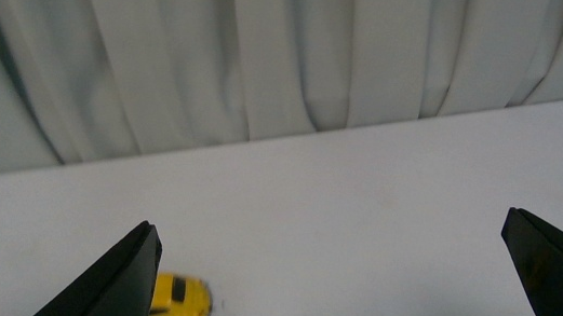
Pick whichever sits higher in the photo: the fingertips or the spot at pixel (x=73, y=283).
The fingertips
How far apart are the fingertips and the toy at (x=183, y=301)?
About 28.3 centimeters
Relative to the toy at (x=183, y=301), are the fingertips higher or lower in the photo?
Higher
